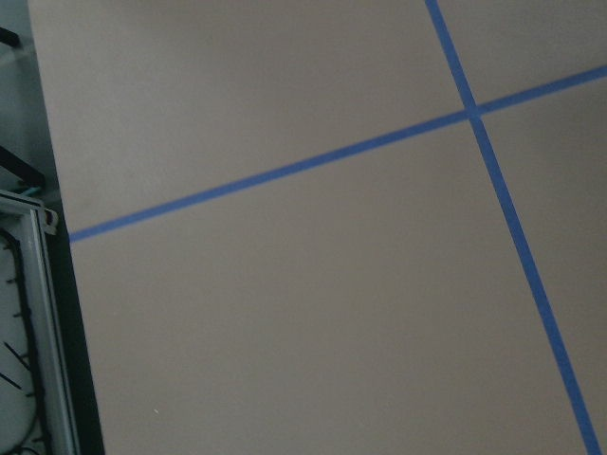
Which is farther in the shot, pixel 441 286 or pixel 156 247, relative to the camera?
pixel 156 247

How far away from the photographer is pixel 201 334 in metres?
0.38

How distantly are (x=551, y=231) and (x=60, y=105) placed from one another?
1.484 feet

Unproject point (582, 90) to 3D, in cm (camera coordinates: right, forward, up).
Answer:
(23.5, 37.0, 11.8)

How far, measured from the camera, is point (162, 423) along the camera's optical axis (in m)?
0.37

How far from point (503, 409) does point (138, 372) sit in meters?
0.30

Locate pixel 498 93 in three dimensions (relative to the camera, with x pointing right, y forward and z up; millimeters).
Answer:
(166, 377, 117)

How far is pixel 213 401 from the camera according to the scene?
368 millimetres

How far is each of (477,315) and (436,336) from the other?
0.04m

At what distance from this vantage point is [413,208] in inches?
14.64

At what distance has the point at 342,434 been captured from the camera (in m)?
0.36

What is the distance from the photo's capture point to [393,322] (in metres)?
0.36

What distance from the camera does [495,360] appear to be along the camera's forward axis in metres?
0.35

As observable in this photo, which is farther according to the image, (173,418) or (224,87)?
(224,87)

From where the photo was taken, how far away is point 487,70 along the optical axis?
1.246 feet

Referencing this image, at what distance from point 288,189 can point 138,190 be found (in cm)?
13.6

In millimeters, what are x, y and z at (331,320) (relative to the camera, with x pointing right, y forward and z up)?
(23, 367, -76)

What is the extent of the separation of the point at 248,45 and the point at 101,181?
0.18 m

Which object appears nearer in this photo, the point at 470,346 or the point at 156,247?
the point at 470,346

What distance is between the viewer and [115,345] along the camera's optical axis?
1.257 feet

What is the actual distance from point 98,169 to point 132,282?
0.363 feet
